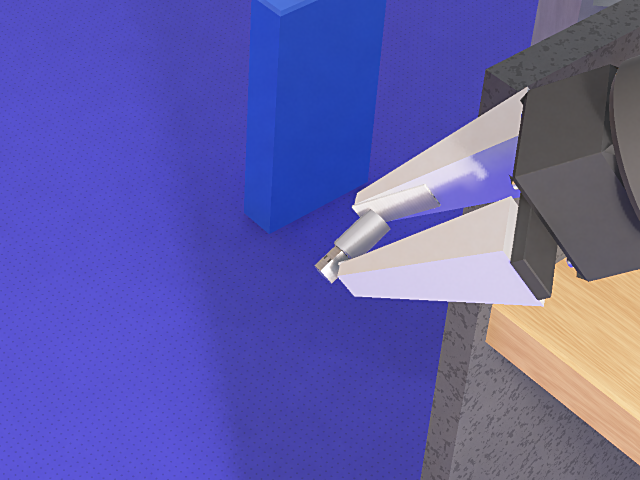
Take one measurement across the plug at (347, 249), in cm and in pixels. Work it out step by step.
Physical size ≈ 3.2 cm
Endpoints: (322, 275), (380, 217)
Size in the image = √((380 - 322)² + (275 - 217)²) = 82 px
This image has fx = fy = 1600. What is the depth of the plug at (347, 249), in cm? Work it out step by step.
Depth = focal length × physical size / size in the image = 1600 × 3.2 / 82 = 62.4 cm
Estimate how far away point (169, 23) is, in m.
2.38
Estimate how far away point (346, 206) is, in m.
2.10
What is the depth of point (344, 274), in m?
0.61
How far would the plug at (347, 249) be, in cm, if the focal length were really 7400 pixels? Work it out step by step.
Depth = focal length × physical size / size in the image = 7400 × 3.2 / 82 = 288.8 cm
